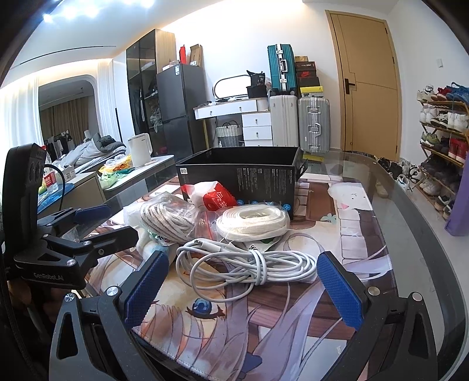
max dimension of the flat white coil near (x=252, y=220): 8.1 cm
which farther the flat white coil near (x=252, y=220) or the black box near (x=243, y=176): the black box
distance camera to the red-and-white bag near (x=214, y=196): 21.6 cm
